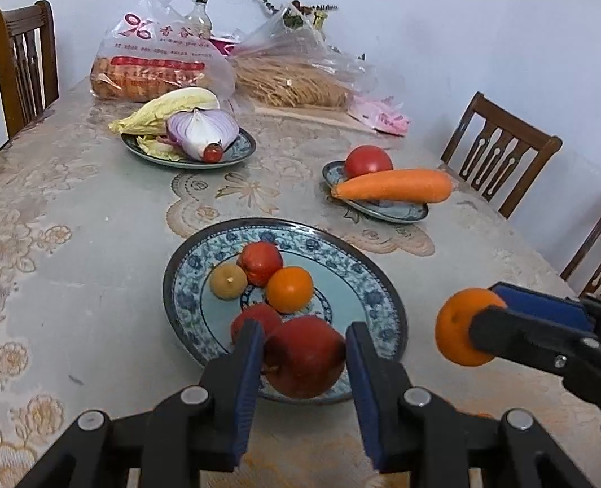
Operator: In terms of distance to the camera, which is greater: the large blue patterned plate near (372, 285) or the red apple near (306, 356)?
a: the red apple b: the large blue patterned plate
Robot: b
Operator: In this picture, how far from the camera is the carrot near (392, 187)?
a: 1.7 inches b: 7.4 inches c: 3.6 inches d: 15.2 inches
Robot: d
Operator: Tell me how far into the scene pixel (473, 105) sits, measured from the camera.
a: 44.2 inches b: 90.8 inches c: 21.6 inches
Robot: a
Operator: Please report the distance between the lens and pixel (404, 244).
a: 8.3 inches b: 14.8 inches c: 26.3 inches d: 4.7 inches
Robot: b
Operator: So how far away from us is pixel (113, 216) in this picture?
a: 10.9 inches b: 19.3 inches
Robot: a
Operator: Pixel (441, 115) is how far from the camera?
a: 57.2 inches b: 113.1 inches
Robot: a
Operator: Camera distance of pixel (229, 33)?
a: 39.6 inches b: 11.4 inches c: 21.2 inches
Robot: a
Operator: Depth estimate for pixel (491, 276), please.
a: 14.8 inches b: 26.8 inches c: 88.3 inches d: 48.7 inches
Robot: a
